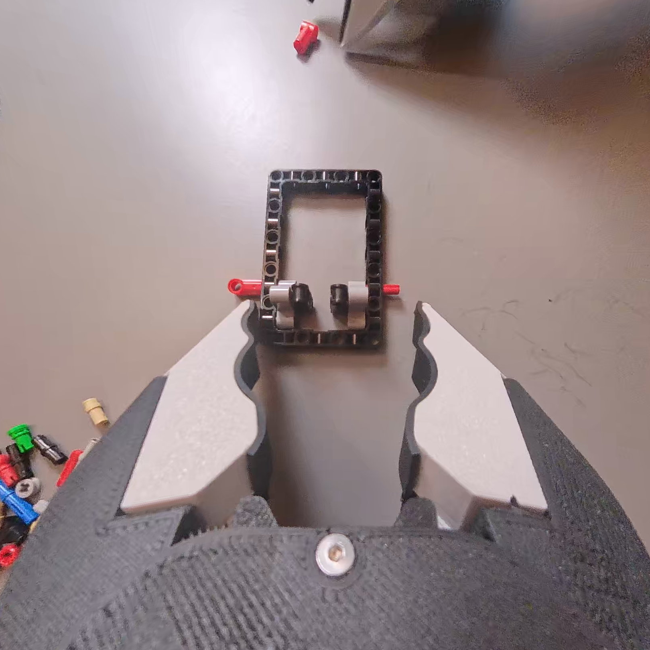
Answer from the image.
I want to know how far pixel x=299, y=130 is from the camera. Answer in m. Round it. 0.18 m
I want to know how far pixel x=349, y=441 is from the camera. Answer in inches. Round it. 6 in
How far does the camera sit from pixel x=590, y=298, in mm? 150 mm
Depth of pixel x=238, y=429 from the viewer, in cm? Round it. 8 cm
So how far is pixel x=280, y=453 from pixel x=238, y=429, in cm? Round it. 7 cm
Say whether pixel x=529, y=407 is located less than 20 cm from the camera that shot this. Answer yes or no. yes
